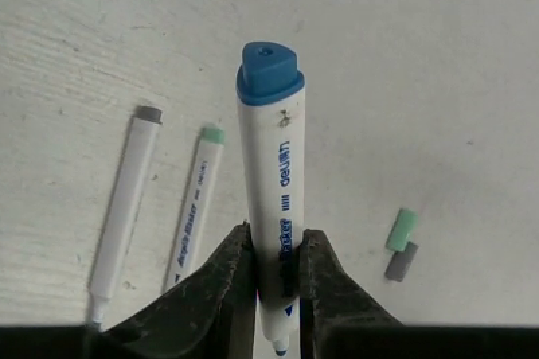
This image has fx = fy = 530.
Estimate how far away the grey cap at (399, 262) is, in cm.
40.4
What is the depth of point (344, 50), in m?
0.326
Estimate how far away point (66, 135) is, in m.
0.233
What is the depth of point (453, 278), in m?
0.447
